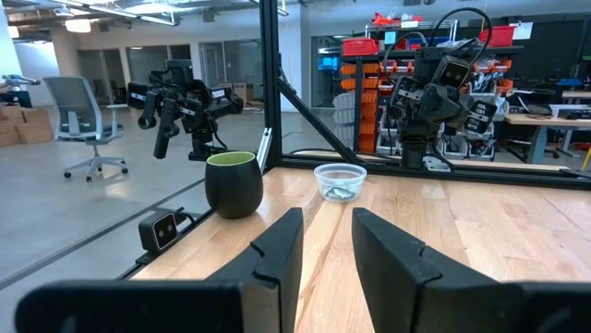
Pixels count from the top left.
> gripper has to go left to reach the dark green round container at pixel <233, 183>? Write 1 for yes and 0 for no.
1
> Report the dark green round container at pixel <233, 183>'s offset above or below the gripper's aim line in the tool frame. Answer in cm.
Move the gripper 13.7 cm down.
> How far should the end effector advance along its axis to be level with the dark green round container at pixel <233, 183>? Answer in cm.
Around 35.1 cm forward.
